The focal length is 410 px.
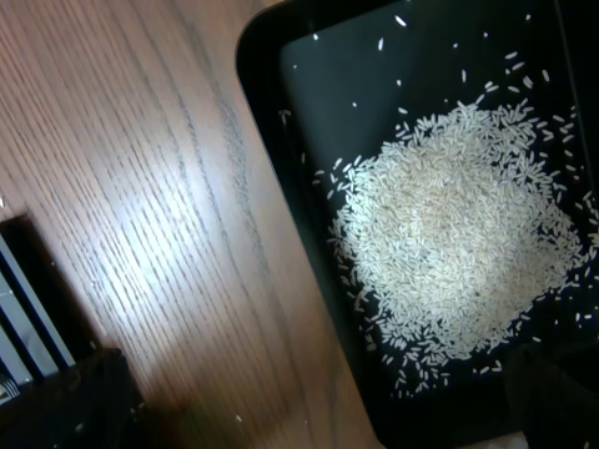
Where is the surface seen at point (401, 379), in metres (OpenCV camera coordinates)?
(0.071, 0.108, 0.278)

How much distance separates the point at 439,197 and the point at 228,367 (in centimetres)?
18.4

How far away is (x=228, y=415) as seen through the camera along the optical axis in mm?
298

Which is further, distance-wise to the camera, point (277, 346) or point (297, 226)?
point (277, 346)

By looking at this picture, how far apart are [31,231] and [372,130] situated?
0.229m

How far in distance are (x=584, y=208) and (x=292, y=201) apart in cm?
18.0

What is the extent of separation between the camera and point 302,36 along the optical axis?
22.7cm

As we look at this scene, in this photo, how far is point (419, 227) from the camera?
0.818ft

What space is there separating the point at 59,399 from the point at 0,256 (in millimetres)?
229

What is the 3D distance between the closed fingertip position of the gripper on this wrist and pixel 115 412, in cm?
4.6

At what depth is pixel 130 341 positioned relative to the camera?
0.942 ft

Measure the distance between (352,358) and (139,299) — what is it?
149mm

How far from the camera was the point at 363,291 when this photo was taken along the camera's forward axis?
0.862 ft

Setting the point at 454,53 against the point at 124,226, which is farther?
the point at 124,226

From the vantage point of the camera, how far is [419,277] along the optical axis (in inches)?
10.16

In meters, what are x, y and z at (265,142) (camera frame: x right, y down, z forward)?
(-0.019, -0.045, 0.223)

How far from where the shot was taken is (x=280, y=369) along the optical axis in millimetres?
286

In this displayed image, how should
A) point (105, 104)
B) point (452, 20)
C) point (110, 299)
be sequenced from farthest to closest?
point (110, 299) > point (105, 104) > point (452, 20)

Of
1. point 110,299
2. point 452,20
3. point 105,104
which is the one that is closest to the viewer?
point 452,20

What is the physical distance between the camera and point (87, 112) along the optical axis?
249mm

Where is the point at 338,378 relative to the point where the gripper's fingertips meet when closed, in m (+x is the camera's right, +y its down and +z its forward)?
(0.025, 0.075, 0.190)

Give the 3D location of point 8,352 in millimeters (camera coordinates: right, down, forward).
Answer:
(-193, 85, 273)

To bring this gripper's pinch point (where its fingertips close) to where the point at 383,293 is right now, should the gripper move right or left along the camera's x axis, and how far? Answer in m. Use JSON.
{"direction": "right", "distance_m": 0.052}

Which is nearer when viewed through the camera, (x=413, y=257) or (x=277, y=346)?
(x=413, y=257)

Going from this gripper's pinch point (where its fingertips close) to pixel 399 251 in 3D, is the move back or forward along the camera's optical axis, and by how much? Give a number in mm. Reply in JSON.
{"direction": "forward", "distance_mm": 159}

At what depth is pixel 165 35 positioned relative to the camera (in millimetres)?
235

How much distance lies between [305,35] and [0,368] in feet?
0.958
